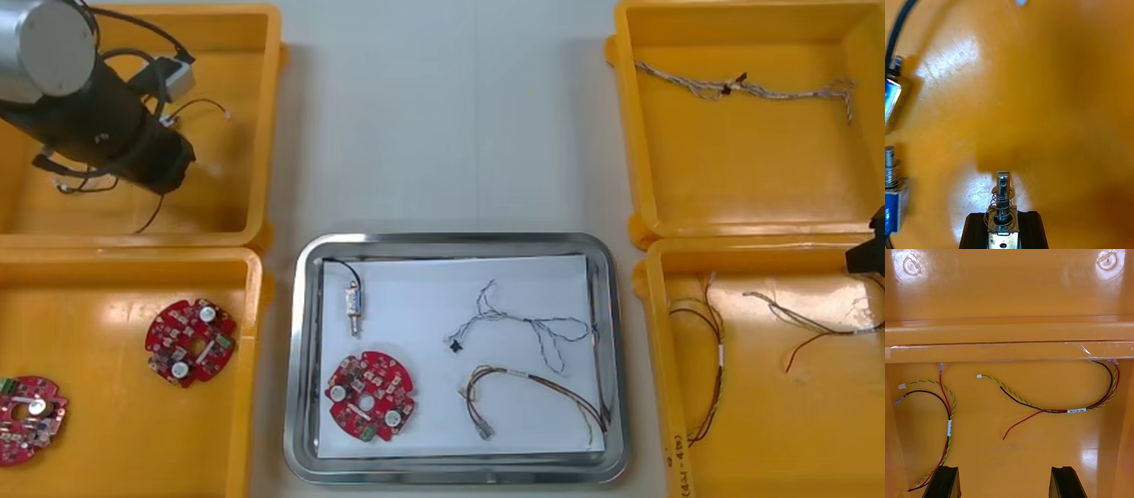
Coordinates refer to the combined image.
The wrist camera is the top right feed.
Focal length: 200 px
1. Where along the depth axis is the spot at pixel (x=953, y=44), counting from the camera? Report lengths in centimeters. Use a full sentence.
The spot at pixel (x=953, y=44) has a depth from the camera of 9.4cm.
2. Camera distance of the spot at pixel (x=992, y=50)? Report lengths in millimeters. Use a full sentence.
The distance between the lens and the spot at pixel (x=992, y=50) is 96mm.
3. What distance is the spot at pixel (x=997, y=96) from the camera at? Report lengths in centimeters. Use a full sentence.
In this image, the depth of the spot at pixel (x=997, y=96) is roughly 10.4cm.
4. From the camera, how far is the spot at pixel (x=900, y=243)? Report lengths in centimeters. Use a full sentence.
The range from the camera to the spot at pixel (x=900, y=243) is 13.2cm.
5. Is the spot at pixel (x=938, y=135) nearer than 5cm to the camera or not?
no
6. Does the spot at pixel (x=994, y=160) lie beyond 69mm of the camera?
yes
